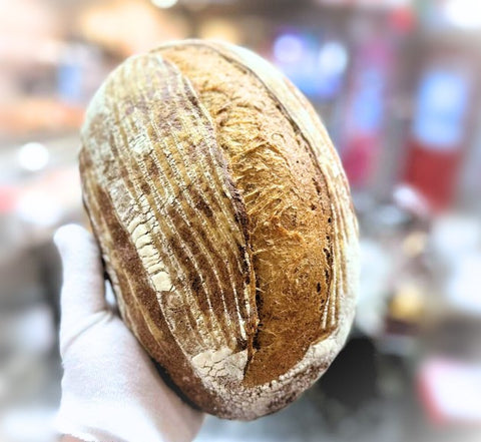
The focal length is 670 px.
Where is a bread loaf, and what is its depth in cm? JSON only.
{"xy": [221, 224], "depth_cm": 40.5}
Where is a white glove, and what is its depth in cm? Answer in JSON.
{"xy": [108, 363], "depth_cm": 44.7}
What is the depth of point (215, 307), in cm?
40.7
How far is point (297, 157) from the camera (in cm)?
42.0
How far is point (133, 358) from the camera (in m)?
0.45
